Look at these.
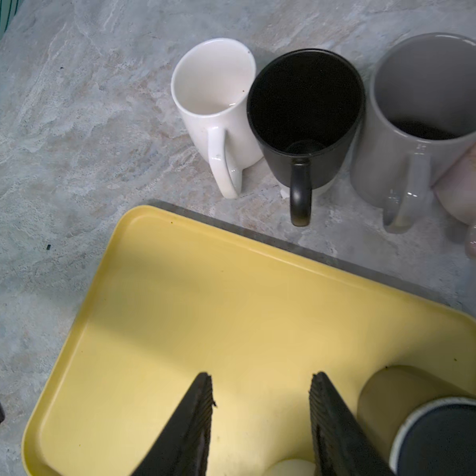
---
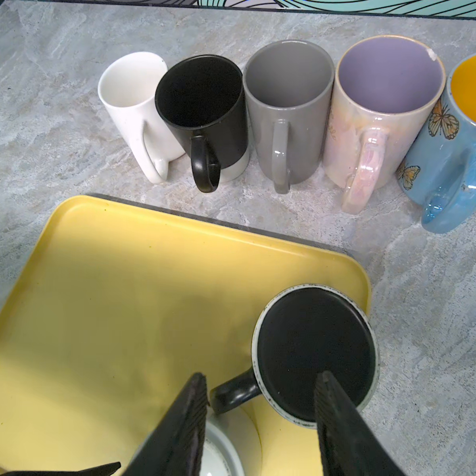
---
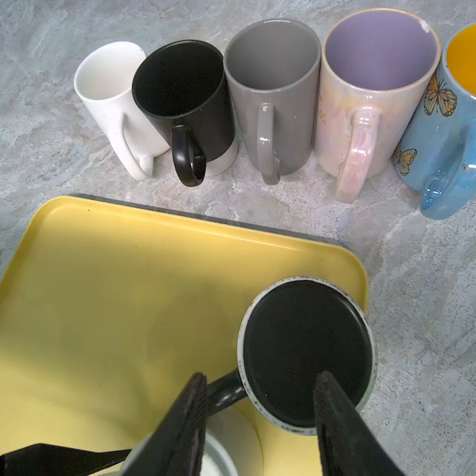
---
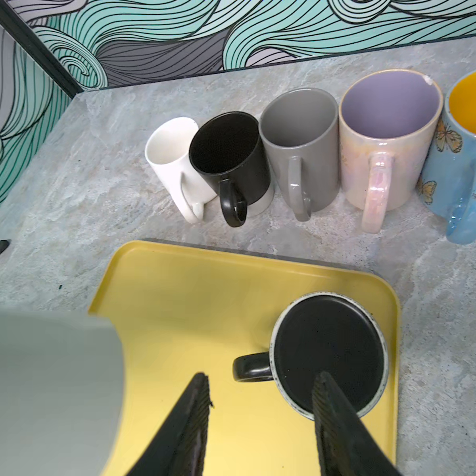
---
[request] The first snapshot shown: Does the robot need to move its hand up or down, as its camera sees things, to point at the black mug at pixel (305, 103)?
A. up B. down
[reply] A
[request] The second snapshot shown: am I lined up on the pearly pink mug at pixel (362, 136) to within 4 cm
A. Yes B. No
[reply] B
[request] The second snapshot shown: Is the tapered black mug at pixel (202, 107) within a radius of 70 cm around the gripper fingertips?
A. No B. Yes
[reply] B
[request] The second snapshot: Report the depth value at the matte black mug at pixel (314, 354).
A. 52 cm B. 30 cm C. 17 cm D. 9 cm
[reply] C
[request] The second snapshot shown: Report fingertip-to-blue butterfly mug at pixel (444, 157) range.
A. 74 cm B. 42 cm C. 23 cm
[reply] C
